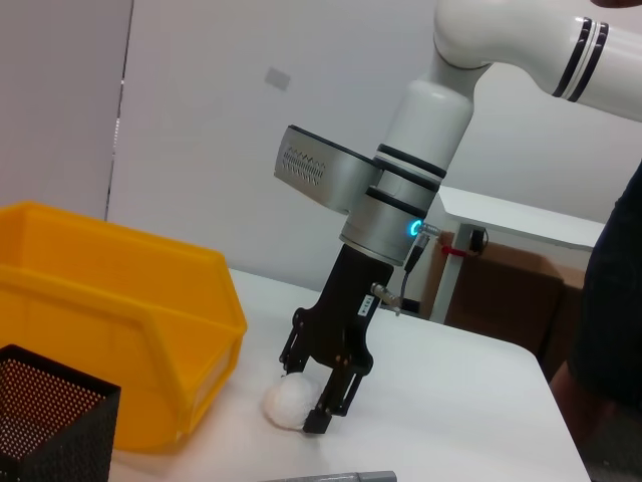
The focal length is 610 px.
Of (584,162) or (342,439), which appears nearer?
(342,439)

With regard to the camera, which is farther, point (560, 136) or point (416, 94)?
point (560, 136)

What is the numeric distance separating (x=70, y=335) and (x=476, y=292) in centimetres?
217.8

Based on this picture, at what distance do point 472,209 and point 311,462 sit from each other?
1.71 metres

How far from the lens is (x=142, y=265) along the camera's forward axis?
51.8cm

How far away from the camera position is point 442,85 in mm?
474

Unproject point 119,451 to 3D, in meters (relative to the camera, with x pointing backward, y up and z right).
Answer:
(-0.439, -0.148, -0.138)

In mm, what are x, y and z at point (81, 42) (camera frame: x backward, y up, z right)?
(-659, 215, -248)

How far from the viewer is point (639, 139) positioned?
97.56 inches

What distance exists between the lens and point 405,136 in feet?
1.54

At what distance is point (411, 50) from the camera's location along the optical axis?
749 millimetres

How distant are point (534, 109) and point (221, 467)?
2.32 meters

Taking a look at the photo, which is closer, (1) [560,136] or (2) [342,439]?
(2) [342,439]

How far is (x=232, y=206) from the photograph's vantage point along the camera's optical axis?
822 millimetres

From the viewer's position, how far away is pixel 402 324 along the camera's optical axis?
0.78 m

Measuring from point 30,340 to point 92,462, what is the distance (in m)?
0.14

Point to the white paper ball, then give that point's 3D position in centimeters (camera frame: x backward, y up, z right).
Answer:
(279,404), at (-50.0, -13.1, -2.9)

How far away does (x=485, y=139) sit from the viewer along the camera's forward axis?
8.143ft

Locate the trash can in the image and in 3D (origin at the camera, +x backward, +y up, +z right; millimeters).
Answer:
(120, 321), at (-395, -50, -124)
